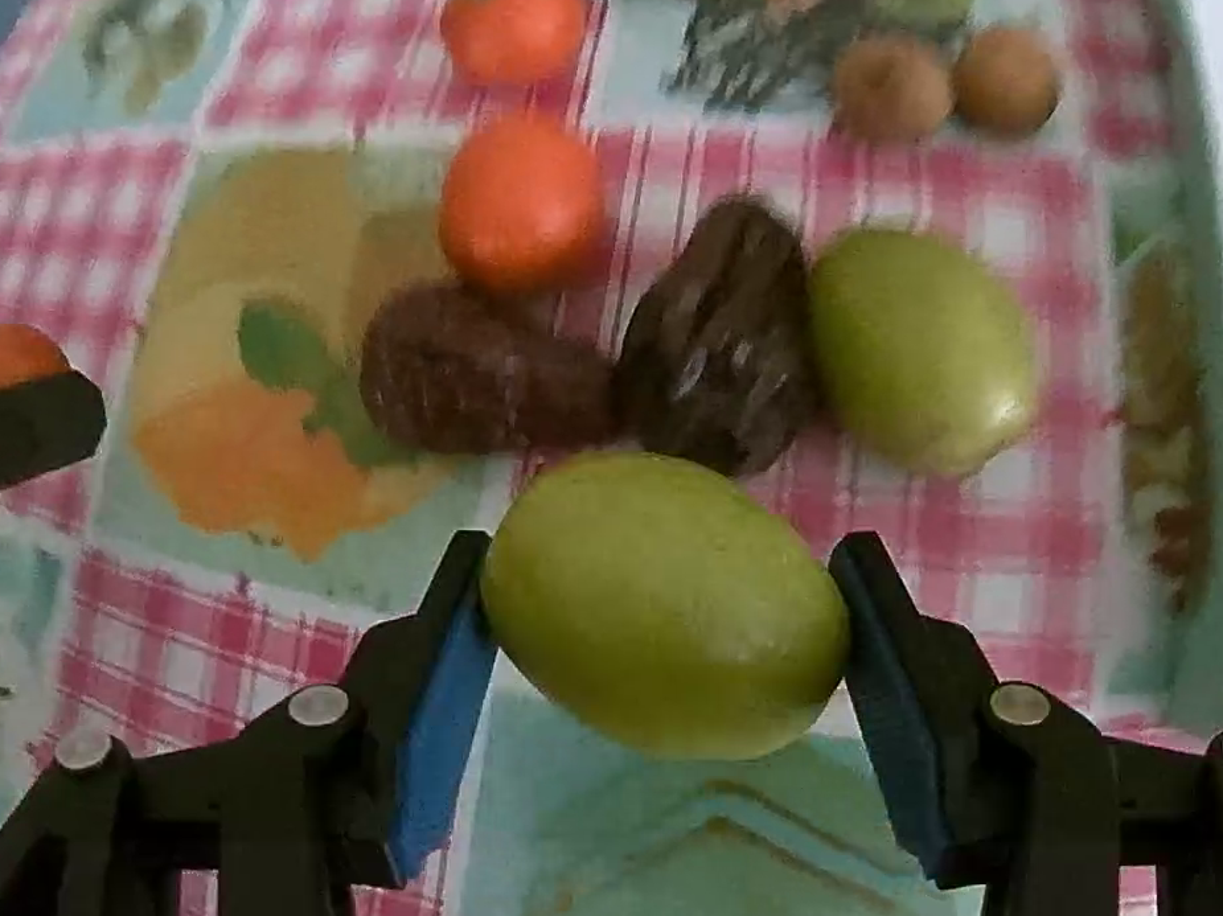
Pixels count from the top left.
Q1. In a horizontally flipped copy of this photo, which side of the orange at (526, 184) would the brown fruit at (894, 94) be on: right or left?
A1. left

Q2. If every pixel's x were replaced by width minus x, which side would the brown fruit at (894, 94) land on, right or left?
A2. left

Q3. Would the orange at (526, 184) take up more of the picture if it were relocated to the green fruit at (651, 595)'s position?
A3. yes

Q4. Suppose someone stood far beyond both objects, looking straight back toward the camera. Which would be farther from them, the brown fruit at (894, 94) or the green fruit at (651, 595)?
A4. the green fruit

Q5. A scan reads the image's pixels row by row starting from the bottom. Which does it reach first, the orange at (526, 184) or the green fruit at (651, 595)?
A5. the green fruit

